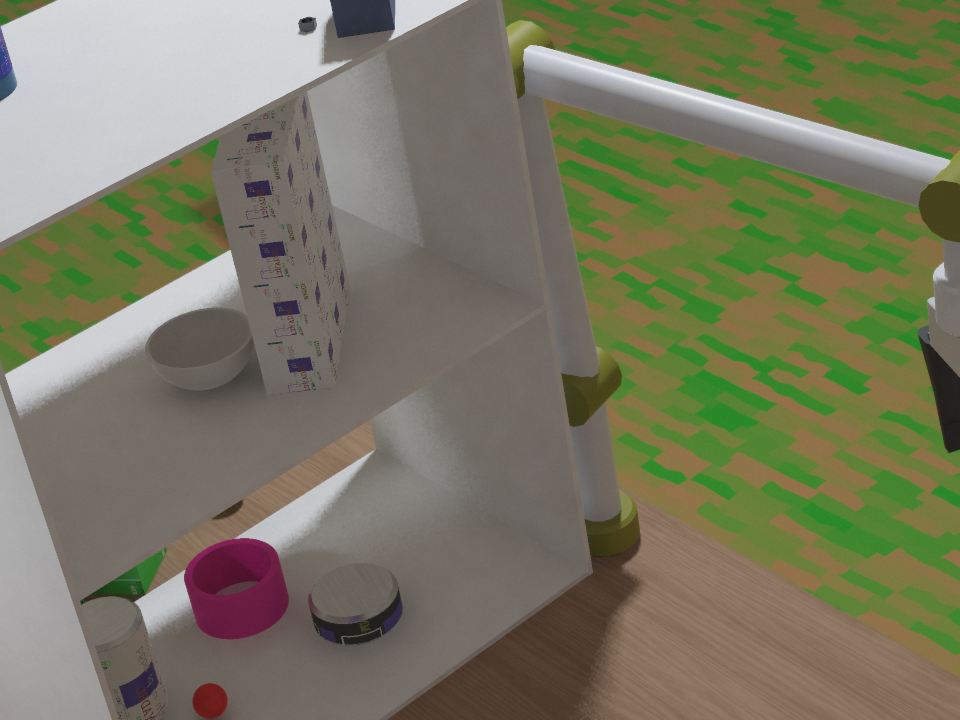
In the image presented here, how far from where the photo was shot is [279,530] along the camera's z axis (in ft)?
7.192

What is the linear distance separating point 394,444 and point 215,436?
1.495 ft

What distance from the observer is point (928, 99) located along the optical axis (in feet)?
14.731

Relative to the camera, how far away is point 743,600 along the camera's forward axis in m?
2.007

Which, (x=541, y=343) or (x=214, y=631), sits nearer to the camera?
(x=541, y=343)

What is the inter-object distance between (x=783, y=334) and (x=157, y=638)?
1998 mm

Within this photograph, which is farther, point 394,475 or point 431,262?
point 394,475

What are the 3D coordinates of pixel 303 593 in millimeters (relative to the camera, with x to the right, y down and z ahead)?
(-169, 224, 2104)

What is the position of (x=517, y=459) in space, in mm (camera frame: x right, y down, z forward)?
(35, 94, 2067)

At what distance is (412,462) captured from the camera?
2.235 meters

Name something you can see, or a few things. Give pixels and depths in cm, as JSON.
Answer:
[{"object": "bowl", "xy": [201, 348], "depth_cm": 190.9}, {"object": "ball", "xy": [209, 700], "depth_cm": 195.6}]

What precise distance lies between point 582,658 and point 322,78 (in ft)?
2.025

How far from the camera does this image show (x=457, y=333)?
1884mm

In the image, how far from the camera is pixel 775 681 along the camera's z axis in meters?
1.913

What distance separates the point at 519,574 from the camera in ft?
6.817

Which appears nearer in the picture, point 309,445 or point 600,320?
point 309,445

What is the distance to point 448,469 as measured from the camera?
2.183m

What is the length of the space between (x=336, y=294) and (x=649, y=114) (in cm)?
32.6
